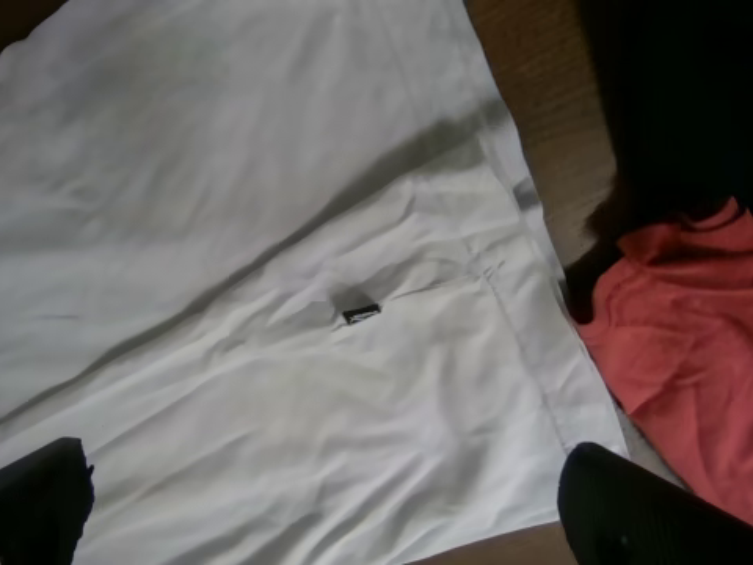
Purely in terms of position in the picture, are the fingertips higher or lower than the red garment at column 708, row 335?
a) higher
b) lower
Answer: b
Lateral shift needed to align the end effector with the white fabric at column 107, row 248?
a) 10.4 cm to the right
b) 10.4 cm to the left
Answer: b
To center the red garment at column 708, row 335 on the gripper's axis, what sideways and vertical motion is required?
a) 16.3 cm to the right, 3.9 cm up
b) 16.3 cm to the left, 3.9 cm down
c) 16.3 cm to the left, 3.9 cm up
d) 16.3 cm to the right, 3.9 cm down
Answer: d
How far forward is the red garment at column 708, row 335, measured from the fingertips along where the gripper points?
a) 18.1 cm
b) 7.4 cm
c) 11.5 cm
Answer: c
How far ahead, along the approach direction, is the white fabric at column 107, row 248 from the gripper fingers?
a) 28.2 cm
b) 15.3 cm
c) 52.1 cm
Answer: b
